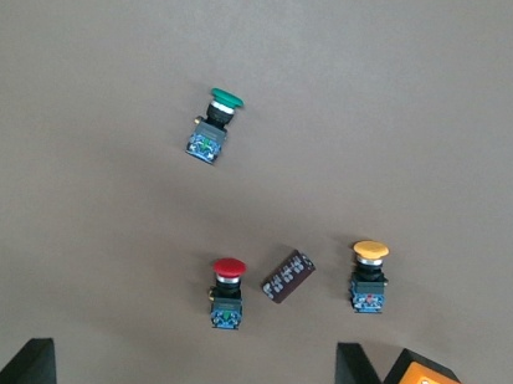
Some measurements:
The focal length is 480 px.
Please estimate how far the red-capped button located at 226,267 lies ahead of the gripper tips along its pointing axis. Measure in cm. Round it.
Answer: 39 cm ahead.
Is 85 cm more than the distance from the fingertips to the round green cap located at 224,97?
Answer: yep
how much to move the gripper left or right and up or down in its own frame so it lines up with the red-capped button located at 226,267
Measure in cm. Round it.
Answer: Shift 1 cm to the right and 9 cm down.
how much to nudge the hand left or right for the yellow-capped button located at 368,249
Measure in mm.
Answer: It comes to 170 mm to the right.
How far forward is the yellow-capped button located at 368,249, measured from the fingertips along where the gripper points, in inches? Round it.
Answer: Looks like 15 in.
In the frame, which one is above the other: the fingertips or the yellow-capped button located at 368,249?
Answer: The yellow-capped button located at 368,249 appears above the fingertips in the frame.
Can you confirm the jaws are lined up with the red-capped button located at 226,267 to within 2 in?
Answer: nope
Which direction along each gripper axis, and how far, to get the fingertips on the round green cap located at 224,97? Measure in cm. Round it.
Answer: In the gripper's own frame, the offset from the fingertips to the round green cap located at 224,97 is 1 cm to the right, 11 cm up and 37 cm forward.
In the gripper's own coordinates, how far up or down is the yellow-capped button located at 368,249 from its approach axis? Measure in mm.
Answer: You'd move 63 mm down.
